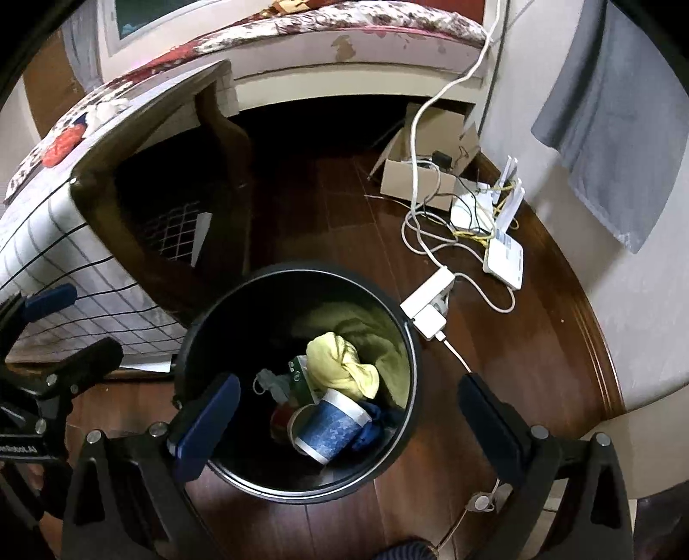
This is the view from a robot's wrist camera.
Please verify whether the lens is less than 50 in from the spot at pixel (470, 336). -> Yes
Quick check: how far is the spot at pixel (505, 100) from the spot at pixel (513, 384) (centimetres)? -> approx 79.6 cm
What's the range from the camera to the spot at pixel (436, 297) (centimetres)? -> 47.4 cm or so.
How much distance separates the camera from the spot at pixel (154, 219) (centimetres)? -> Maybe 58.7 cm.
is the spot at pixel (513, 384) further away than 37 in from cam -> No
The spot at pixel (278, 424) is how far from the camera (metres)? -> Somewhere near 0.345 m.
